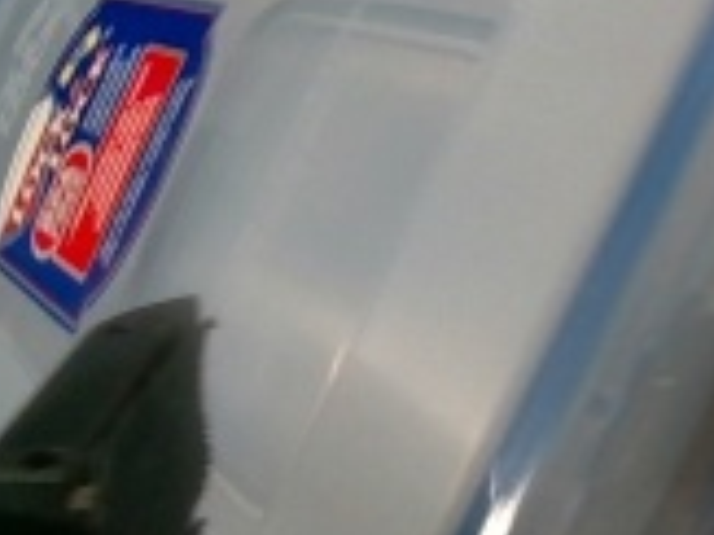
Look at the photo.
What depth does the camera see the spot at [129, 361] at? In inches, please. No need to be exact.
3 inches
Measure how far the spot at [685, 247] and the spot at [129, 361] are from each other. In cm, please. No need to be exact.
5 centimeters
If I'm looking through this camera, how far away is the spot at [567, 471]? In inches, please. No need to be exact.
3 inches
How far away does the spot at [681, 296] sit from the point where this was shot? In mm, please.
79 millimeters
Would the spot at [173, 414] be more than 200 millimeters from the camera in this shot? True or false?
false
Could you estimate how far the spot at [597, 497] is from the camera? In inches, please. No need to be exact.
3 inches
